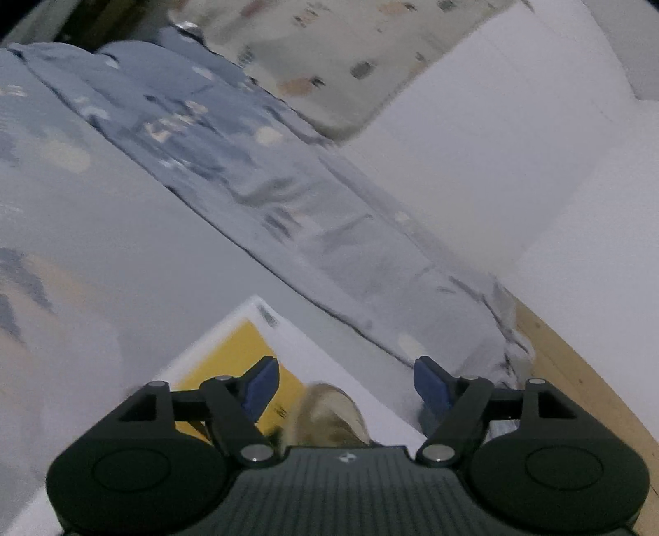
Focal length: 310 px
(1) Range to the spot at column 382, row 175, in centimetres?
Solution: About 125.6 cm.
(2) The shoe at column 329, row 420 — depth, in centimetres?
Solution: I'd estimate 24.7 cm.
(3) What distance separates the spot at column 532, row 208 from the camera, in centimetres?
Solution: Somewhere near 141.4 cm.
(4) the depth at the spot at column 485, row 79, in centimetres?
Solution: It's about 110.6 cm away.
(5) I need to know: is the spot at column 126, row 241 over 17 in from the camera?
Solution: No.
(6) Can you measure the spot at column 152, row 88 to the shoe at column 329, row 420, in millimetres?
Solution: Just about 947 mm.
